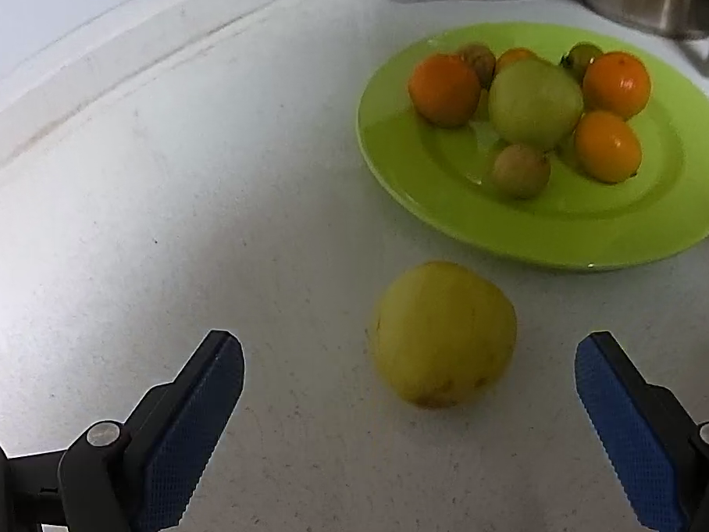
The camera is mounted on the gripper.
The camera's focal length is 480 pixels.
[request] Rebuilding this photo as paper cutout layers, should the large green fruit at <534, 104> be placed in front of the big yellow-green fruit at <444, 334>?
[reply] no
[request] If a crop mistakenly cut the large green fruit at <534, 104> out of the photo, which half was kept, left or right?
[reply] left
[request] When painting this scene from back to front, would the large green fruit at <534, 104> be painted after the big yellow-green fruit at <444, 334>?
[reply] no
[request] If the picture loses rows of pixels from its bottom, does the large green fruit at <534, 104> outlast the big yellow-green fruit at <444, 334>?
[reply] yes
